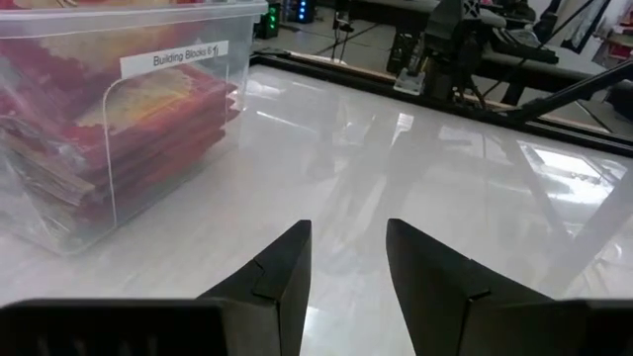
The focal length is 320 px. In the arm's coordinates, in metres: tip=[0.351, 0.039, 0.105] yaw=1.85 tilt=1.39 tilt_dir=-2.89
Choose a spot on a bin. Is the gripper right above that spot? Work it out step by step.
Bin: at (59, 218)
Spot straight below the gripper: below the image
Gap right in the image ≈ -0.162 m
Gap up in the image ≈ 0.073 m
Image right, in the arm's axes = (cos(yaw), sin(yaw)) = (cos(1.85), sin(1.85)) = (-0.276, 0.961)
Image up, in the arm's axes = (-sin(yaw), cos(yaw)) = (-0.961, -0.276)
Move = gap right · image right + gap up · image up = -0.162 · (-0.276, 0.961) + 0.073 · (-0.961, -0.276) = (-0.025, -0.176) m
Goal = tip + move = (0.351, 0.039) + (-0.025, -0.176) = (0.326, -0.137) m
Length of the move = √((-0.025)² + (-0.176)²) = 0.178 m
Lined up (within 0.02 m)? 0.178 ≥ 0.02, so no
